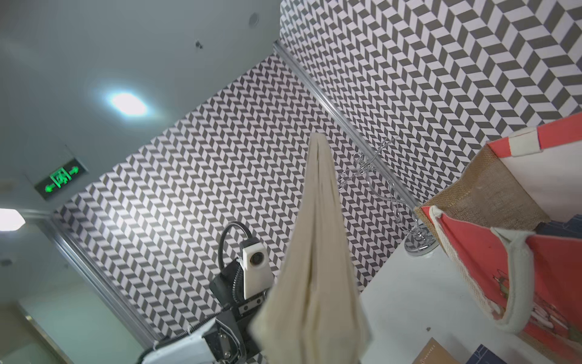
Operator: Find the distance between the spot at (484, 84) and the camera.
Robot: About 16.5 in.
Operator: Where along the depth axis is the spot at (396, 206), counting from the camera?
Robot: About 32.6 in.
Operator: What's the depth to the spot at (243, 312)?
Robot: About 11.7 in.
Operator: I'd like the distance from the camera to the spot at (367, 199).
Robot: About 32.3 in.
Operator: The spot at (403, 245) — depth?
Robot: About 28.2 in.
